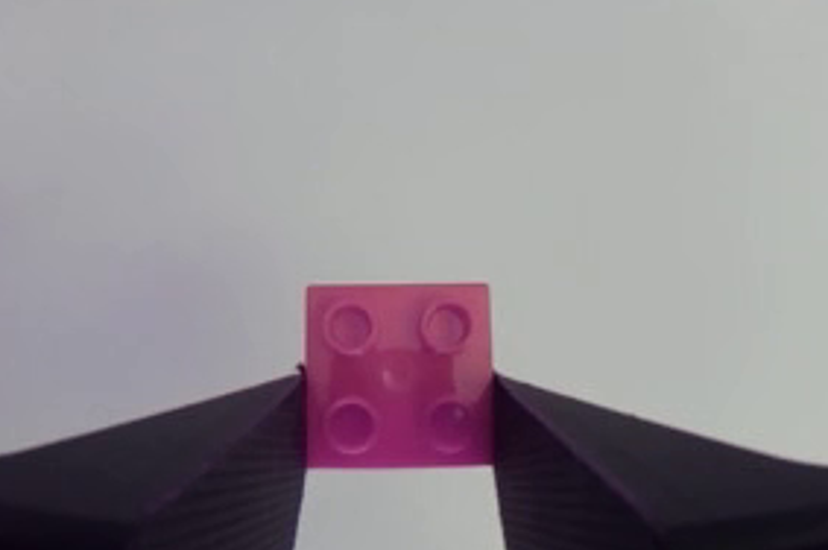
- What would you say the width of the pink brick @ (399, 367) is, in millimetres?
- ~30 millimetres
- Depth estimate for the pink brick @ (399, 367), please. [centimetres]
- ~10.7 centimetres
